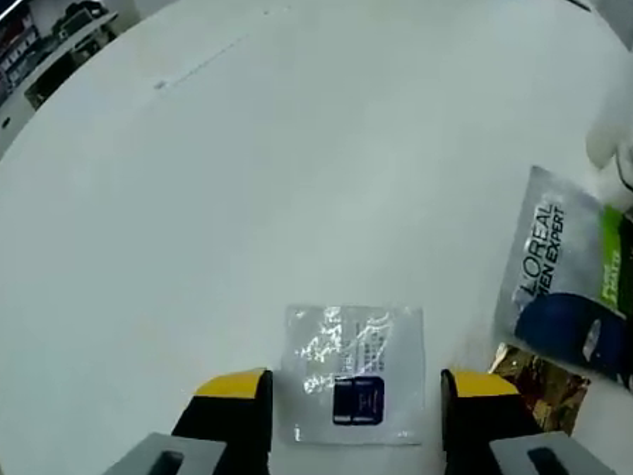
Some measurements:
(1) Which is further into the scene, the point at x=294, y=168 or the point at x=293, y=88?
Solution: the point at x=293, y=88
(2) What's the distance to the point at x=373, y=330 from the camera position (inches)? No need to be exact. Say it as you would aloud.
Solution: five inches
(3) Work out how far the point at x=260, y=318 is from the point at x=173, y=344. Answer in inches. No need to be exact. Say it as you would aloud.
Solution: two inches
